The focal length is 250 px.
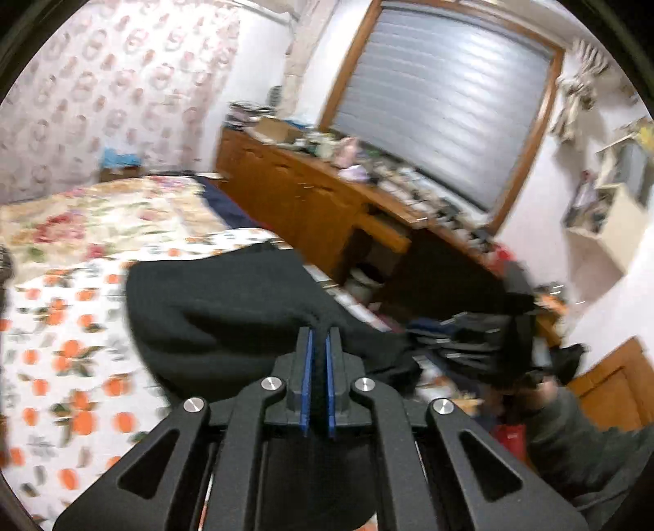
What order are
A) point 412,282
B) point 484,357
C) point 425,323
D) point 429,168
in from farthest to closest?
1. point 429,168
2. point 412,282
3. point 425,323
4. point 484,357

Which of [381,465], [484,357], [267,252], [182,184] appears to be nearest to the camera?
[381,465]

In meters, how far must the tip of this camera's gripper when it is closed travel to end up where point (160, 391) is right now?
0.18

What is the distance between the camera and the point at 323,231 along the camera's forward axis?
1422mm

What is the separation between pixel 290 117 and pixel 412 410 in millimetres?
2122

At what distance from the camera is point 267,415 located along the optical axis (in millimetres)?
69

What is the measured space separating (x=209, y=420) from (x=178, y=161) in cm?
209.0

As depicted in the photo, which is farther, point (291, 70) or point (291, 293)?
point (291, 70)

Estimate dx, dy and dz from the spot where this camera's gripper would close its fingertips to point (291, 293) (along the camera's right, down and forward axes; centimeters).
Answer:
(-3.5, -1.3, 16.9)

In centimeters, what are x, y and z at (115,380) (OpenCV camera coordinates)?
(-20.0, 10.2, 16.9)

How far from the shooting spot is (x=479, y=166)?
1.22 metres

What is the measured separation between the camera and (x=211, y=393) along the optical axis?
0.18m

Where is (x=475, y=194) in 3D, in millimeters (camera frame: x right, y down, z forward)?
(947, -502, 1297)

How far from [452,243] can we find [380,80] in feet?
4.67

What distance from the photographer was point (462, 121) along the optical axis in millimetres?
1172

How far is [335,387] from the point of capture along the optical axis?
0.08 m

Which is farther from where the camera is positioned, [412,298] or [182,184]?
[182,184]

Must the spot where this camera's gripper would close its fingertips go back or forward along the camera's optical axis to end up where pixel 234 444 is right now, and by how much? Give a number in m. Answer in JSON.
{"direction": "back", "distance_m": 0.078}

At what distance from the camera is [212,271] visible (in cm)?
28.4

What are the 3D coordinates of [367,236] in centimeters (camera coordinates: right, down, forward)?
(26.7, -22.9, 144.6)

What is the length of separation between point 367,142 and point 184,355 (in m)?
1.76

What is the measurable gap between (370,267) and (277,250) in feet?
4.14

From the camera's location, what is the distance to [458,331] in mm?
258

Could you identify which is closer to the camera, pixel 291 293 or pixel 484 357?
pixel 484 357

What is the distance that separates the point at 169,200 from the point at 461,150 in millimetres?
1625

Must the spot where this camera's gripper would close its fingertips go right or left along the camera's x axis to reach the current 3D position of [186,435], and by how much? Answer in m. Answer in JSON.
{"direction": "left", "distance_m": 0.037}

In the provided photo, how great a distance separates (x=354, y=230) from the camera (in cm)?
133.4
